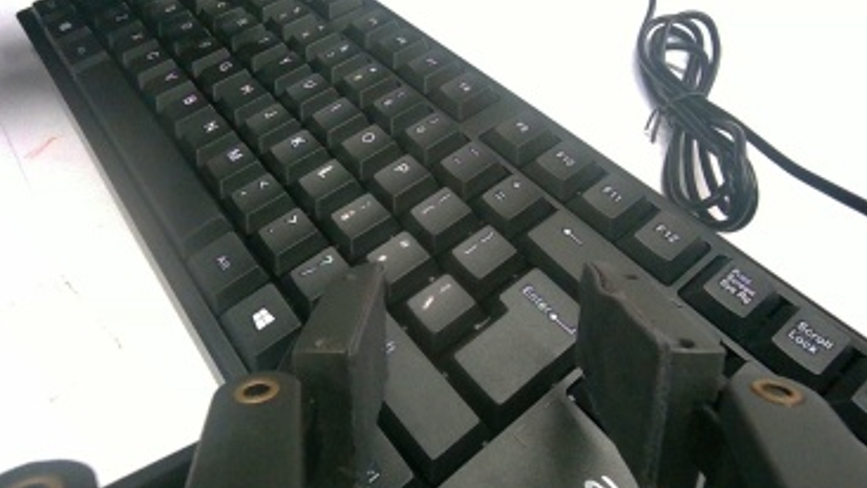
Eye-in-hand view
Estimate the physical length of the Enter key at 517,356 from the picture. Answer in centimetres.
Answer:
Approximately 3.6 cm.
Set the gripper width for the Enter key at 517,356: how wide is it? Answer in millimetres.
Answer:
It measures about 19 mm.
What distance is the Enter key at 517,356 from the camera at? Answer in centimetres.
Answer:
Estimated at 12.3 cm.
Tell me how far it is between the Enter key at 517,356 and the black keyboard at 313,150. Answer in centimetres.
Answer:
I'd say 9.4 cm.
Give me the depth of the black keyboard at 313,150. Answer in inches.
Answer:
It's roughly 6.5 in from the lens.
